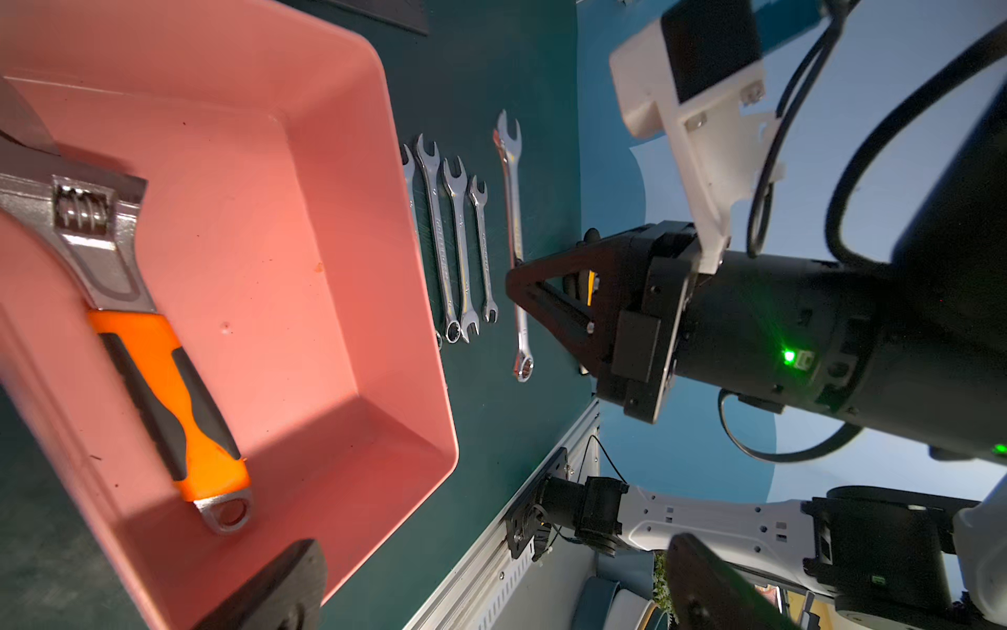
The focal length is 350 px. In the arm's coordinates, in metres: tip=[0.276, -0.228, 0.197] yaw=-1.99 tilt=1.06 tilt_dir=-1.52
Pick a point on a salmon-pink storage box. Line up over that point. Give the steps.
Salmon-pink storage box: pixel (228, 99)
Spot straight below the gripper: (225, 417)
Error right in the image ≈ 0.007 m
Error up in the image ≈ 0.155 m
Image right, in the arm's axes = (cos(yaw), sin(yaw)) = (cos(-1.99), sin(-1.99)) = (-0.407, -0.913)
Image up, in the arm's axes = (-sin(yaw), cos(yaw)) = (0.913, -0.407)
Move = error right · image right + error up · image up = 0.007 · (-0.407, -0.913) + 0.155 · (0.913, -0.407) = (0.139, -0.069) m
New position = tip + move = (0.276, -0.228) + (0.139, -0.069) = (0.415, -0.297) m
Distance to move = √(0.139² + (-0.069)²) = 0.155 m
Lined up already (within 0.02 m)? 0.155 ≥ 0.02, so no
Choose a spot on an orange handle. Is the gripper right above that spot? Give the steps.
Orange handle: pixel (186, 427)
Spot straight below the gripper: (225, 417)
Error right in the image ≈ -0.017 m
Error up in the image ≈ 0.001 m
Image right, in the arm's axes = (cos(yaw), sin(yaw)) = (cos(-1.99), sin(-1.99)) = (-0.407, -0.913)
Image up, in the arm's axes = (-sin(yaw), cos(yaw)) = (0.913, -0.407)
Move = error right · image right + error up · image up = -0.017 · (-0.407, -0.913) + 0.001 · (0.913, -0.407) = (0.008, 0.015) m
New position = tip + move = (0.276, -0.228) + (0.008, 0.015) = (0.284, -0.213) m
Distance to move = √(0.008² + 0.015²) = 0.017 m
Lined up (within 0.02 m)? 0.017 < 0.02, so yes
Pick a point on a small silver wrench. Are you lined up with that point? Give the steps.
Small silver wrench: pixel (477, 195)
Spot straight below the gripper: (225, 417)
Error right in the image ≈ 0.232 m
Error up in the image ≈ 0.163 m
Image right, in the arm's axes = (cos(yaw), sin(yaw)) = (cos(-1.99), sin(-1.99)) = (-0.407, -0.913)
Image up, in the arm's axes = (-sin(yaw), cos(yaw)) = (0.913, -0.407)
Move = error right · image right + error up · image up = 0.232 · (-0.407, -0.913) + 0.163 · (0.913, -0.407) = (0.054, -0.278) m
New position = tip + move = (0.276, -0.228) + (0.054, -0.278) = (0.330, -0.506) m
Distance to move = √(0.054² + (-0.278)²) = 0.283 m
Lined up (within 0.02 m)? 0.283 ≥ 0.02, so no
